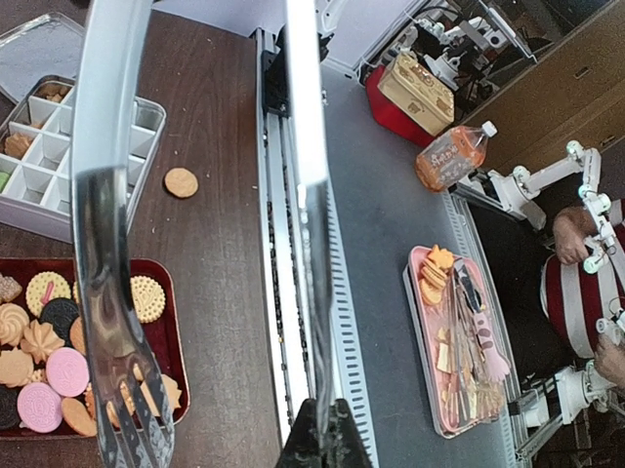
**Question:** Estimate depth: the spot at pixel x=398, y=280. (in inches)
**Answer:** 20.5 in

**Question:** Depth ordering question: the spot at pixel x=548, y=44 in front of the spot at pixel x=220, y=63 relative to the camera?
**Answer:** no

**Question:** camera to the spot at pixel x=226, y=214 distance pls
(in inches)
**Answer:** 15.9 in

